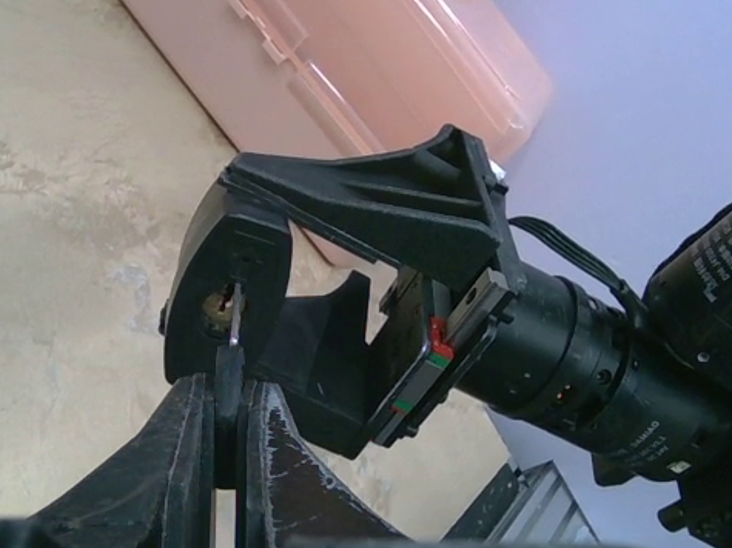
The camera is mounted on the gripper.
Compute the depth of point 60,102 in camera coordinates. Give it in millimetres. 463 mm
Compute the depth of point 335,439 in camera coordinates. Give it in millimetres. 237 mm
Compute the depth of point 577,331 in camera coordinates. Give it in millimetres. 250 mm
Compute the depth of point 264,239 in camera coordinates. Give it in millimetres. 175 mm
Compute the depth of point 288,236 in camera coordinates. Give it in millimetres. 176 mm
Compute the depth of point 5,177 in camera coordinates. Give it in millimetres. 394 mm
